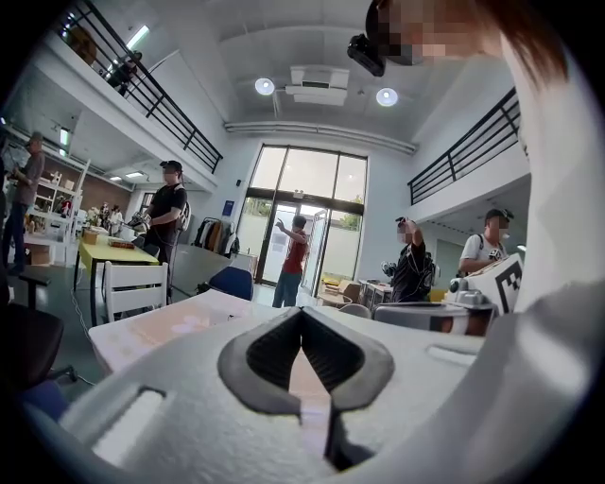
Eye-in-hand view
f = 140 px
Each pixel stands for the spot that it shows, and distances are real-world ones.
Say how far pixel column 247, row 170 is from pixel column 220, row 153. Tell me briefly. Approximately 134 cm.
If you measured straight from pixel column 211, row 305 to pixel column 302, row 175 with a ruler, what would you get? Answer in a sentence. It's about 429 cm.
Estimate the true distance between pixel column 327, row 186 and pixel column 376, row 262. Tell me briefly. 256 cm
which is nearer, pixel column 376, row 262 or pixel column 211, row 305
Answer in a sentence. Pixel column 211, row 305 is nearer the lens.
From this vantage point, how far off is pixel column 220, row 153? Answer in a sentence. The camera is 410 cm from pixel column 220, row 153.
What depth would a depth sensor at the camera report for pixel column 302, row 175? Answer in a sentence. The depth is 421 cm.
Find the depth of pixel column 327, row 186. Answer in a sentence. The depth is 410 cm.
